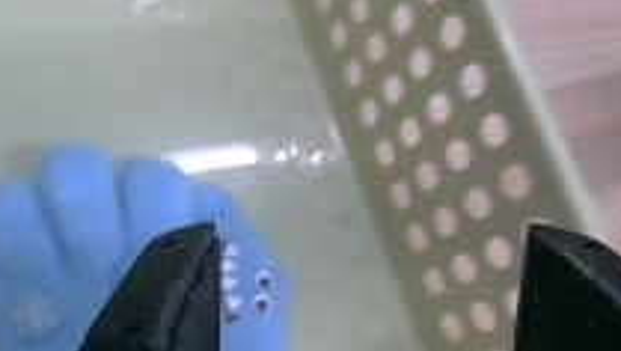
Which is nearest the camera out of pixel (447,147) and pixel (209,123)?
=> Pixel (447,147)
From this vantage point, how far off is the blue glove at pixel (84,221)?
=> 6.9 in
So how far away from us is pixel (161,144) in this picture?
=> 8.4 in
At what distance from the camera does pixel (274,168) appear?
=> 8.8 in
